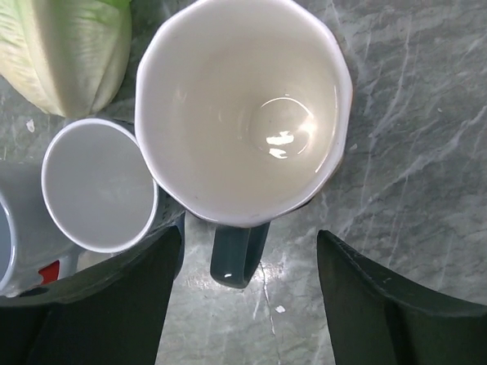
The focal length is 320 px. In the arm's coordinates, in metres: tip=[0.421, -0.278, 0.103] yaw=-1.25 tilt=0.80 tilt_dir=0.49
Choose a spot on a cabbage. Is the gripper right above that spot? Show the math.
Cabbage: pixel (64, 48)
Spot straight below the gripper: (247, 236)
Error right in the picture: about -0.111 m
Error up in the picture: about 0.098 m
Picture right, in the arm's axes = (cos(yaw), sin(yaw)) = (cos(-1.25), sin(-1.25)) = (0.315, -0.949)
Picture up, in the arm's axes = (-sin(yaw), cos(yaw)) = (0.949, 0.315)
Move = error right * picture right + error up * picture up = -0.111 * (0.315, -0.949) + 0.098 * (0.949, 0.315) = (0.058, 0.136) m
Goal = tip + move = (0.421, -0.278) + (0.058, 0.136) = (0.479, -0.142) m
Distance to move = sqrt(0.058^2 + 0.136^2) = 0.148 m
Lined up (within 0.02 m)? 0.148 >= 0.02, so no
